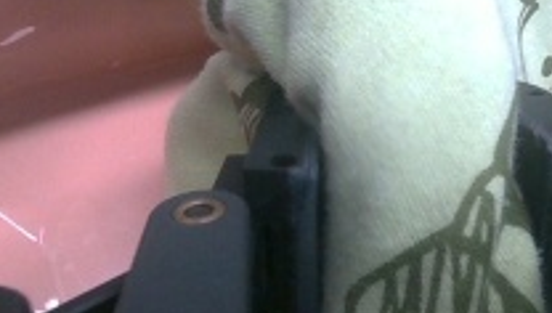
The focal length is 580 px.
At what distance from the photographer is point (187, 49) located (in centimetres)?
17.7

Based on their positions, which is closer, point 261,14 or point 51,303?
point 261,14

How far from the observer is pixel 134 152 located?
0.170 metres

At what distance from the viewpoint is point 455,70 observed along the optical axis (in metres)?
0.083

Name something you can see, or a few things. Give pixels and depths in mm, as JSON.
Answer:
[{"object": "tub wall", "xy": [43, 22], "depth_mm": 150}, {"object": "cloth", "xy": [415, 22], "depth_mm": 85}]

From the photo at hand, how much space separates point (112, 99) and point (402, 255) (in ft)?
0.389

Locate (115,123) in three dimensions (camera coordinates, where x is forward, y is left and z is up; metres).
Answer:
(0.173, 0.044, 0.009)

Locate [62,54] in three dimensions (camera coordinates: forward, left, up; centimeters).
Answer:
(16.1, 5.4, 2.6)

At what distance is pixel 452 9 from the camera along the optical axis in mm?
85

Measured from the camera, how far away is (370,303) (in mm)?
81

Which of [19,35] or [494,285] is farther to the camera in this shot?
[19,35]

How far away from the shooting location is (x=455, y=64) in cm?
8.3

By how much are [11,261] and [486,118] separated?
125 mm

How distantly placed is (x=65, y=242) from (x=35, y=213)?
11 millimetres

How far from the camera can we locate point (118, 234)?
0.525 ft

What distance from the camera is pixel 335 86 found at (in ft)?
0.277

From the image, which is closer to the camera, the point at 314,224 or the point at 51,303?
the point at 314,224
